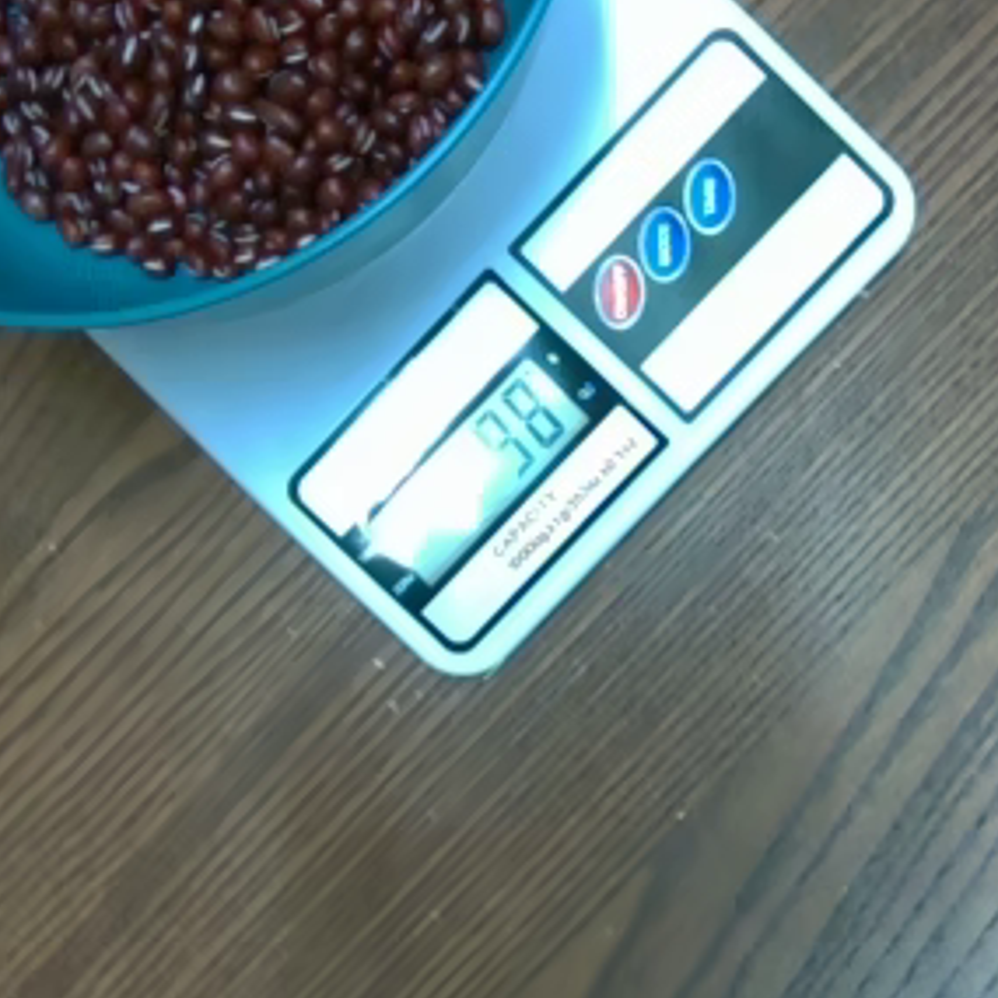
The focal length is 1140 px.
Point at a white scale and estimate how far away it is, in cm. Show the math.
Location: (467, 404)
Edges: (278, 518), (763, 33)
Apparent size = sqrt((763 - 278)^2 + (518 - 33)^2) = 686 px
True size: about 15.1 cm
Depth = focal length * true size / apparent size = 1140 * 15.1 / 686 = 25.1 cm
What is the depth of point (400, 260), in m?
0.253
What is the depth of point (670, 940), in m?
0.267
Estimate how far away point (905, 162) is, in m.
0.264
